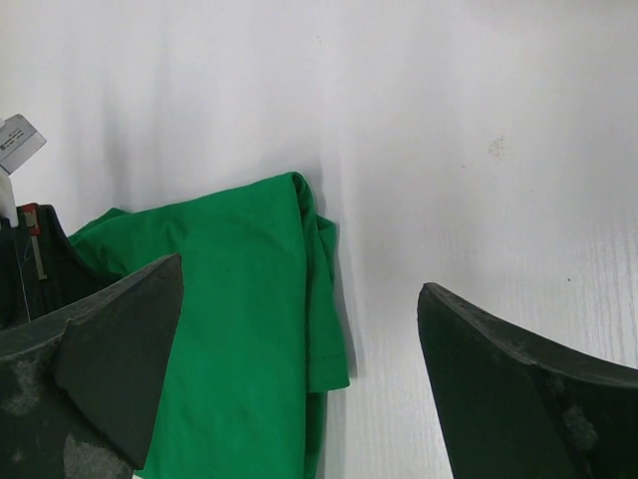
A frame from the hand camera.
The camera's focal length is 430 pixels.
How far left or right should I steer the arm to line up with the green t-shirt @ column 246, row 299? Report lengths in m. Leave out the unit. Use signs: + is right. -0.036
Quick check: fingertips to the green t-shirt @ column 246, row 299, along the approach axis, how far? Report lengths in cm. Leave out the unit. 7.7
